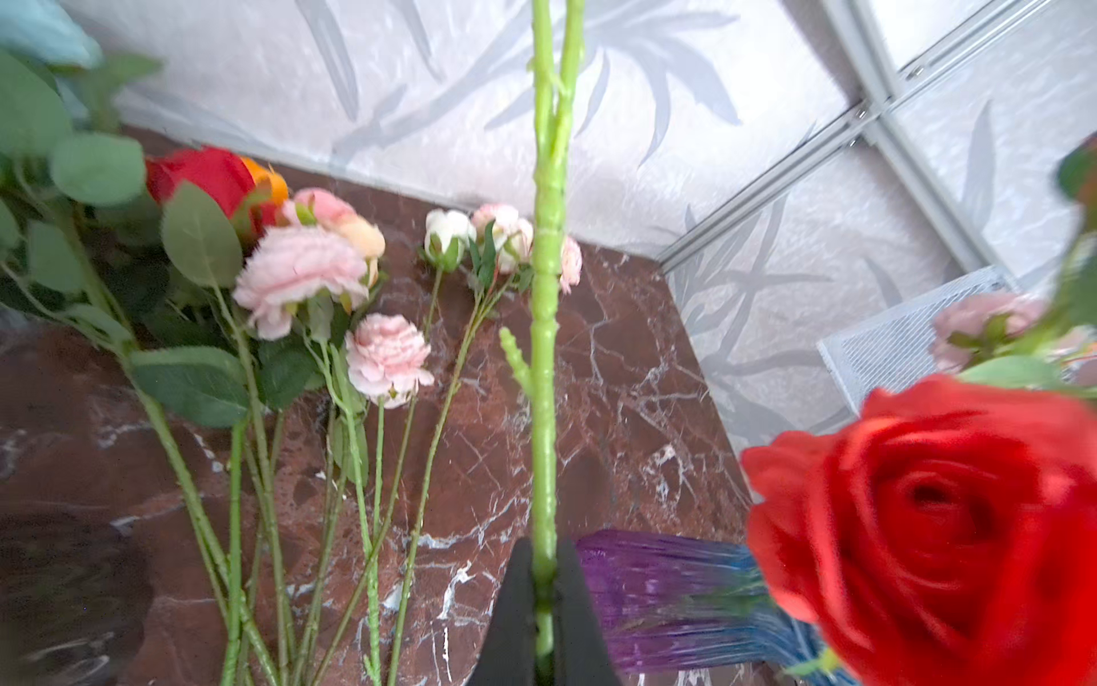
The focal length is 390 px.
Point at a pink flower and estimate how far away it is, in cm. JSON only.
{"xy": [386, 346], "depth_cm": 29.1}
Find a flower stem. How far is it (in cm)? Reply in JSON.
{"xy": [237, 430], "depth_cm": 24.1}
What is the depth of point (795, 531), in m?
0.103
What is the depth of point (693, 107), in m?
0.493
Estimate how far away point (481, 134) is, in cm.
44.2
